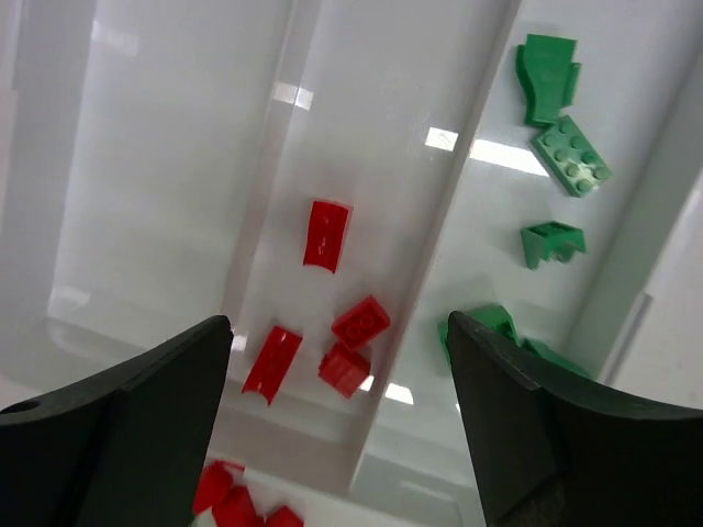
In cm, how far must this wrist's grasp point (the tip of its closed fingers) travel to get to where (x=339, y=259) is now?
6.4

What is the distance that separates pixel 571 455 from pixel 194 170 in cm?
19.6

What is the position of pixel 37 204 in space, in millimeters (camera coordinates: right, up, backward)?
(-149, 29, -203)

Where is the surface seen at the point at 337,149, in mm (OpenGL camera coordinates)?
(-7, 54, -200)

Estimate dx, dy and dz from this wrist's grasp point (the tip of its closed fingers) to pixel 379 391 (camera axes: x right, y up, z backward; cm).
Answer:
(1.8, -4.2, -6.4)

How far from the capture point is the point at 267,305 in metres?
0.219

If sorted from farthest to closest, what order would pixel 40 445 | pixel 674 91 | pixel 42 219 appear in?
pixel 42 219
pixel 674 91
pixel 40 445

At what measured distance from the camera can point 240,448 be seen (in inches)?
8.10

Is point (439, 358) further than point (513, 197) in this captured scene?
Yes

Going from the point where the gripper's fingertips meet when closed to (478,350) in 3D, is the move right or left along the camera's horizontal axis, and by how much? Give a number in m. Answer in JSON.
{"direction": "right", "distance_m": 0.038}

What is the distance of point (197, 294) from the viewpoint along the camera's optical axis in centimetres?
22.2

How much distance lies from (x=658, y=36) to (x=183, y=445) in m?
0.231

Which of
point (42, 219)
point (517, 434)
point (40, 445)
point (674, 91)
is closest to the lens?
point (40, 445)

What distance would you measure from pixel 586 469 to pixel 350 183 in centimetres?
16.0

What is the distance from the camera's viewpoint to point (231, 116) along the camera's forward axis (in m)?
0.202

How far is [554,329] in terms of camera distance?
0.679 feet

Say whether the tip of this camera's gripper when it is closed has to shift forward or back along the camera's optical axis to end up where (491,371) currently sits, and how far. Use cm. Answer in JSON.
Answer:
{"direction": "back", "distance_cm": 4.7}

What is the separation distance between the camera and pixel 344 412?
0.749 feet

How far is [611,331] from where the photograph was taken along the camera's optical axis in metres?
0.176

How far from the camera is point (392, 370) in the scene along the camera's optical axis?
0.658 ft

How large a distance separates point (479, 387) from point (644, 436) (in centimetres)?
6.5

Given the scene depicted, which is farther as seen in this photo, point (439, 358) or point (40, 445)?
point (439, 358)

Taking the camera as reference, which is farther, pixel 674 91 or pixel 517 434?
pixel 674 91

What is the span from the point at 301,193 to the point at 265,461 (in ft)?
0.416

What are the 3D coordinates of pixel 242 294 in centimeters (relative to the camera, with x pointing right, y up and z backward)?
(-5.6, -1.4, -21.9)

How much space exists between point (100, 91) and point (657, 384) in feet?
1.012

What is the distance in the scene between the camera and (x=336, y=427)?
0.757 ft
